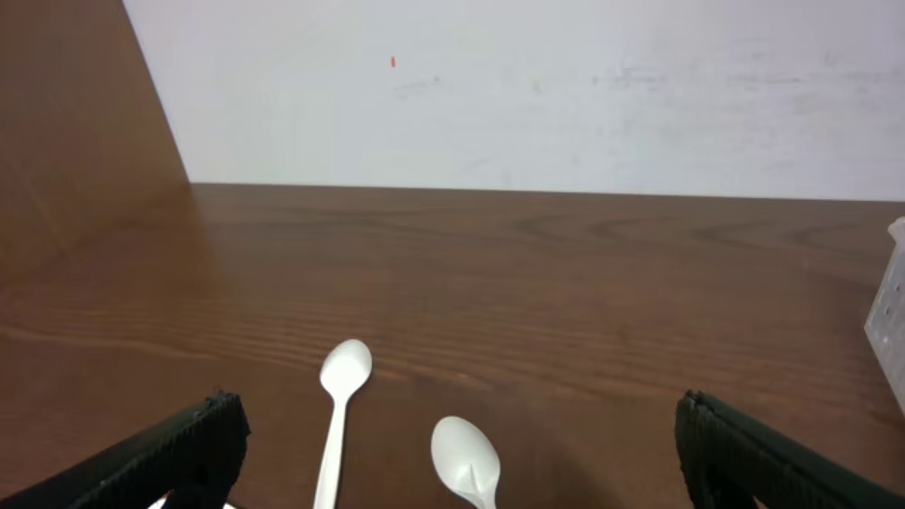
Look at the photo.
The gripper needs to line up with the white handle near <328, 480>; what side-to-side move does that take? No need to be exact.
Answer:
Left by 7 cm.
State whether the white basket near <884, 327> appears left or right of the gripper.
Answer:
Right.
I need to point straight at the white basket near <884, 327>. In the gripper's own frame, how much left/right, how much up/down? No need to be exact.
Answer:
Right by 31 cm / down by 12 cm.
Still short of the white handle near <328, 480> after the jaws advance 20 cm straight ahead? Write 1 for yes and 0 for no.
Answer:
0
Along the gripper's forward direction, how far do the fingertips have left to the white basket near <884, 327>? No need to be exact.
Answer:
20 cm.
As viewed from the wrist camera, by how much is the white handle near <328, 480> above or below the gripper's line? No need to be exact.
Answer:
Down by 16 cm.
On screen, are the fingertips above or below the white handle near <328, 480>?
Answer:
Above.
